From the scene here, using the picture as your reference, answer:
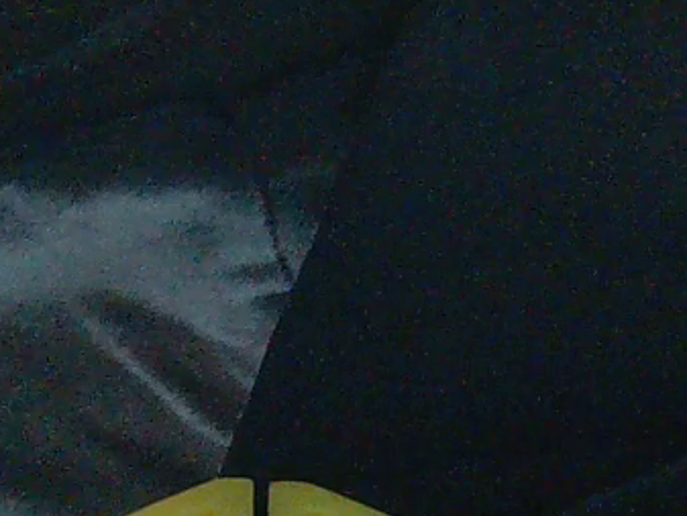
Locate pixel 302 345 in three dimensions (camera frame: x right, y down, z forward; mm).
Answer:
(-7, 15, 135)

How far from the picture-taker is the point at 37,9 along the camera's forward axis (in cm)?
13.9

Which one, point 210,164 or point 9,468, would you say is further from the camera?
point 9,468

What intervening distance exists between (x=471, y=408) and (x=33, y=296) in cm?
8.3

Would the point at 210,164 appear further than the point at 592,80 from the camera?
No

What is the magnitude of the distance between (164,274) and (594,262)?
8.1cm

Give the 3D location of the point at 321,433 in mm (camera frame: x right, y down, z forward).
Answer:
(-4, 29, 133)

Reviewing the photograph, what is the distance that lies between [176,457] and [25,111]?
0.251 feet

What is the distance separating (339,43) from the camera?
5.99 inches

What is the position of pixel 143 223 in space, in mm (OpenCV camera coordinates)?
(-34, -6, 133)

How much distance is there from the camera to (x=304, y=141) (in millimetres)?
139

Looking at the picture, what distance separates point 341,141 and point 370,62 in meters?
0.02

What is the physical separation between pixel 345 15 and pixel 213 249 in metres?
0.05

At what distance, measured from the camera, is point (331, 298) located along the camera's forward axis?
5.43 inches

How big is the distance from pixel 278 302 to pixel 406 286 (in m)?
0.02

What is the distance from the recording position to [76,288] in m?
0.15

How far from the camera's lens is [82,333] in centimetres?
15.3

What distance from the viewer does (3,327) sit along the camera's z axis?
0.15 metres

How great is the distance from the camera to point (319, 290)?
137 mm

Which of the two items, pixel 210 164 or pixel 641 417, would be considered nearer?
pixel 210 164

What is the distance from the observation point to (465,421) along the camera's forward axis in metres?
0.14
